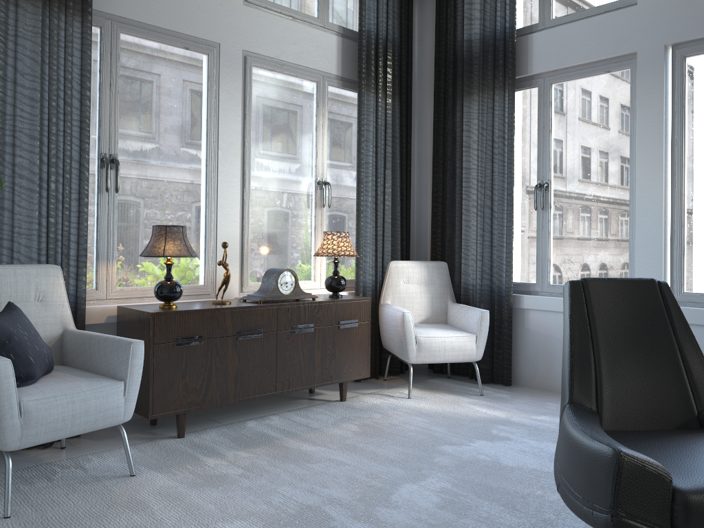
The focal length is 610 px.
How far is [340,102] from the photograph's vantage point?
4213mm

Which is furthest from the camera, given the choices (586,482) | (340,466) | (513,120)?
(513,120)

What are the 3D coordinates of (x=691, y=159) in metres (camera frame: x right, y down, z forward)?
(1.90, -0.45, 3.40)

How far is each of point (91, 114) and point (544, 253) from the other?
284cm

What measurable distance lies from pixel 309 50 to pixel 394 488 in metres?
2.80

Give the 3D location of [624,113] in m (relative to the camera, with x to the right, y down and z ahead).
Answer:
(1.64, -0.76, 3.68)

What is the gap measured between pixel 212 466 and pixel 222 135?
187 cm

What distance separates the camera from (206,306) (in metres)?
3.00

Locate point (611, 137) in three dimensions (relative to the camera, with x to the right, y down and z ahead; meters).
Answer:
(1.59, -0.62, 3.73)

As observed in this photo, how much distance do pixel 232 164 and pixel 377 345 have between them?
159 centimetres

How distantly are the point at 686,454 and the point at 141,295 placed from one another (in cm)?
256

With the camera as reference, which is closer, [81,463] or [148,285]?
[81,463]

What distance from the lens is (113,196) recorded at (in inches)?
122

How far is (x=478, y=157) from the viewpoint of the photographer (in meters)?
4.20

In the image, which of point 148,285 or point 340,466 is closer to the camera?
point 340,466

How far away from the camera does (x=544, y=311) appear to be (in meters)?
3.97

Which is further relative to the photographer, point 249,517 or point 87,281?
point 87,281

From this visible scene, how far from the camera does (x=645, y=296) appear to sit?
7.00 ft

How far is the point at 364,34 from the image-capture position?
4.14m

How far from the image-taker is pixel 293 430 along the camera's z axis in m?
3.02

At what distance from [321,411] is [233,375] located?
1.99 ft

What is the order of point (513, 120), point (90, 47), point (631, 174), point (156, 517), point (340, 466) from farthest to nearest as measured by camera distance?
1. point (513, 120)
2. point (631, 174)
3. point (90, 47)
4. point (340, 466)
5. point (156, 517)

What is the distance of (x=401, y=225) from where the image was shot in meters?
4.42
